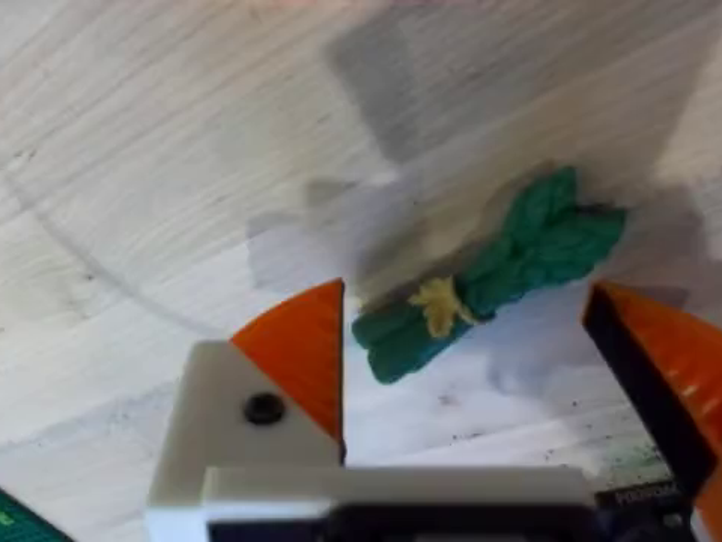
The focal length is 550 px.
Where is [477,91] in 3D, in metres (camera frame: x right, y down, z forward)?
(0.034, -0.052, 0.162)

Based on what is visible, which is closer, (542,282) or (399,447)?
(542,282)

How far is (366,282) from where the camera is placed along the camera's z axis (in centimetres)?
20.9

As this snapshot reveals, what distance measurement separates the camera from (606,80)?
0.157 m

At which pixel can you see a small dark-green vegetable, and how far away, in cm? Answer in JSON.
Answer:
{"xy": [485, 271], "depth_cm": 18.1}

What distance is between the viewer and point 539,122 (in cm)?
16.6

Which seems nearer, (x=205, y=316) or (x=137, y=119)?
(x=137, y=119)

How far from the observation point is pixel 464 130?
17.0 cm

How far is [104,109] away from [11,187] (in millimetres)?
57

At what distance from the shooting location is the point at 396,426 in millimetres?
258

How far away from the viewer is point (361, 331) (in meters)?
0.208

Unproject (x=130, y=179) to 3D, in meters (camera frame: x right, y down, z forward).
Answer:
(-0.083, -0.033, 0.194)

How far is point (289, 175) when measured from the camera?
185 millimetres

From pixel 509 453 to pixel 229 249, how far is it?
6.37 inches

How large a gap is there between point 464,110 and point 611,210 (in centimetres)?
5.8

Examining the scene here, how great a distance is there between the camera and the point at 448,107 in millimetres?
166

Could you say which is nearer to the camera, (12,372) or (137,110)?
(137,110)

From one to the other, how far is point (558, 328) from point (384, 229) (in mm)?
79
